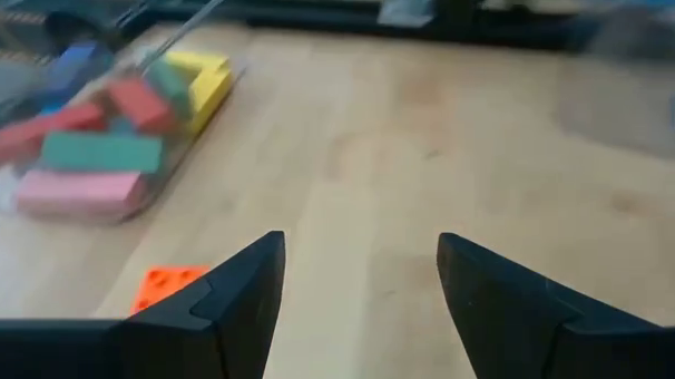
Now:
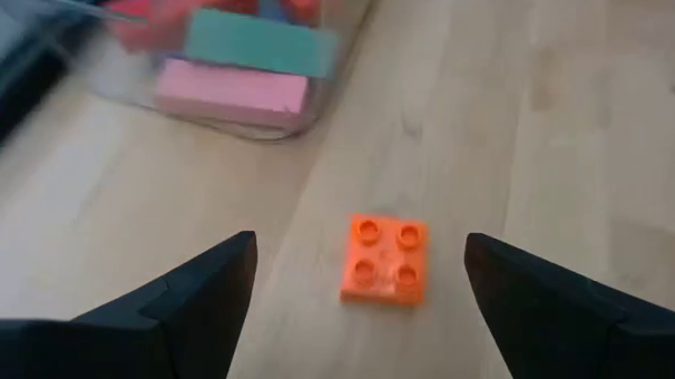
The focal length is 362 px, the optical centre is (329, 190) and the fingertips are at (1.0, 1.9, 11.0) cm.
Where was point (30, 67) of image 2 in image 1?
out of view
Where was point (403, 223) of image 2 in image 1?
[184, 269]
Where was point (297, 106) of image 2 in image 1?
[127, 194]
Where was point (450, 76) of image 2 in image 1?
[264, 163]
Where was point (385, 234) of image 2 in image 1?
[171, 279]
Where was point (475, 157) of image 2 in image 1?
[274, 218]
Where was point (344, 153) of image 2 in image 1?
[168, 226]
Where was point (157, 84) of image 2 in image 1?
[16, 188]
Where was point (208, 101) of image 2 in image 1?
[56, 198]
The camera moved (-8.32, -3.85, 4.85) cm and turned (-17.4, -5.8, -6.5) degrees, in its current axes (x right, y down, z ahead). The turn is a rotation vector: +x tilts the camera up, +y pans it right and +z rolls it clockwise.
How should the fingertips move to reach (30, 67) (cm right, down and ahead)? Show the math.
Match in image 1: out of view, so can't triangulate
Depth ≈ 19.4 cm
Right of the camera ≈ -16.2 cm
Down from the camera ≈ -6.7 cm
Offset = (right, down, depth) − fingertips = (-16.2, -6.7, 19.4) − (1.0, 1.9, 11.0) = (-17.2, -8.6, 8.4) cm
Between the fingers? no
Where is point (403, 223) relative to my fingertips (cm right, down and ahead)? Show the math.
Match in image 1: (184, 269)
Lens distortion: small
With the camera's turn undone = (184, 269) rotated by (17.4, 5.8, 6.5) degrees = (225, 143)
Parallax in x = 225 − 403 = -178 px
Pixels from centre = 225 − 329 = -104 px
Depth = (focal length × move right − pixels from centre × move ahead) ÷ parallax = (362 × (-8.32) − (-104) × 4.85) ÷ (-178) = (-3011.84 − (-504.4)) ÷ (-178) = -2507.44 ÷ (-178) = 14.1 cm
Right of the camera = (x − centre x) × depth ÷ focal length = (403 − 329) × 14.1 ÷ 362 = 2.9 cm
Down from the camera = (y − centre y) × depth ÷ focal length = (223 − 190) × 14.1 ÷ 362 = 1.3 cm
Offset = (right, down, depth) − fingertips = (2.9, 1.3, 14.1) − (1.0, 1.9, 11.0) = (1.9, -0.6, 3.1) cm
Between the fingers? no
